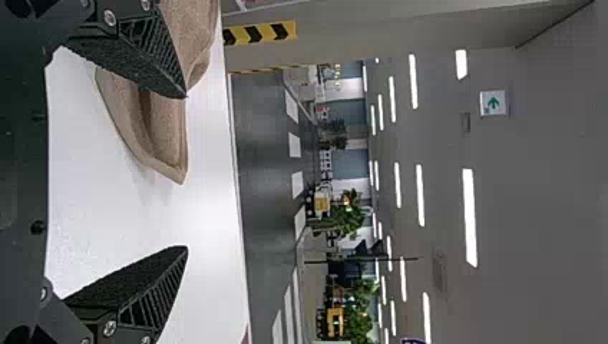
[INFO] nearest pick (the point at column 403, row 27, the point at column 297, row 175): The point at column 403, row 27.
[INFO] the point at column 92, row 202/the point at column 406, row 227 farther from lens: The point at column 406, row 227.
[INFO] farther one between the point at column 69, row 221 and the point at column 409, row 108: The point at column 409, row 108.
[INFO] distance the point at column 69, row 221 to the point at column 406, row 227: 8.47 metres.
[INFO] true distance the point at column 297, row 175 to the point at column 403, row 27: 5.58 metres.
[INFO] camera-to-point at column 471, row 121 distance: 3.83 metres.
